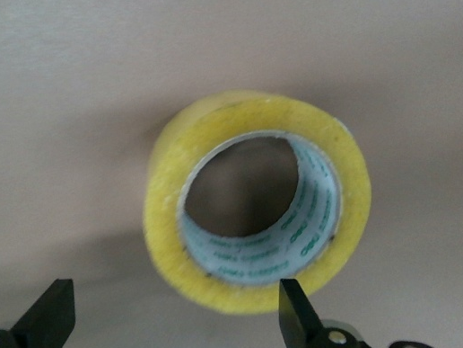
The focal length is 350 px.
how much further does the gripper need to advance to be level with the tape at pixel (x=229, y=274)
Give it in mm.
Answer: 9 millimeters
Compared with the jaws, is the tape on the left or the right?
Answer: right
How big a vertical shift, in the end effector's frame, aims the gripper at the tape (mm)?
Answer: 2 millimeters up
